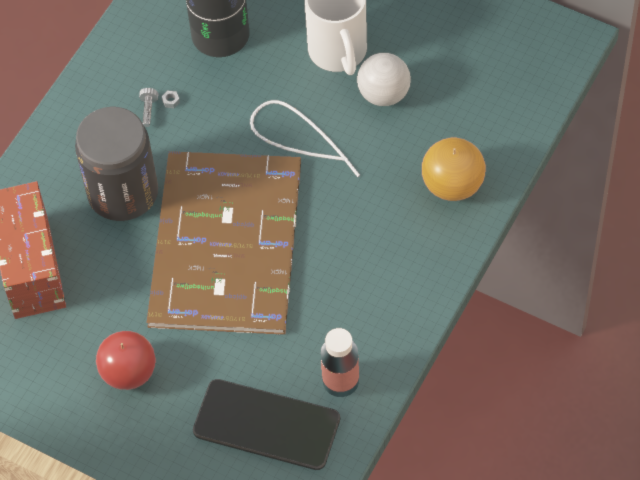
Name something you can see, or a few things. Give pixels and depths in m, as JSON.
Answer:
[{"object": "mug", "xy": [336, 33], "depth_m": 2.633}, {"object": "box", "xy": [28, 253], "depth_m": 2.491}]

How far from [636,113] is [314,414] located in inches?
56.62

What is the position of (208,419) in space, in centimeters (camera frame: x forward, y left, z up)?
(245.7, 13.0, -20.9)

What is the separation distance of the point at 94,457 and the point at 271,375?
228 millimetres

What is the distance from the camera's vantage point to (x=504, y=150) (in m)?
2.638

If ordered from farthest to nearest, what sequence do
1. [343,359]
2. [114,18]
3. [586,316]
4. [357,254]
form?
[586,316]
[114,18]
[357,254]
[343,359]

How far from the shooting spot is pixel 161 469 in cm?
243.7

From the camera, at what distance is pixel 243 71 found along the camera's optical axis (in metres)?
2.710

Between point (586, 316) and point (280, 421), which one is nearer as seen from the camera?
point (280, 421)

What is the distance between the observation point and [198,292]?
2.537 meters

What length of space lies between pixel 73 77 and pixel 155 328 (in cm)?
38.4

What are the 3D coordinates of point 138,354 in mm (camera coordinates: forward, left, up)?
(2446, 210, -132)

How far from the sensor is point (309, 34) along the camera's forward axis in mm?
2671

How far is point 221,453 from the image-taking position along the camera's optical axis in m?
2.444

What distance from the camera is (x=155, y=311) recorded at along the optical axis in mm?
2526

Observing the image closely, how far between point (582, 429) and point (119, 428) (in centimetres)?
115.6

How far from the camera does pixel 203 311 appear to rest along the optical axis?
8.280 ft

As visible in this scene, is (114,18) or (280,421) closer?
(280,421)
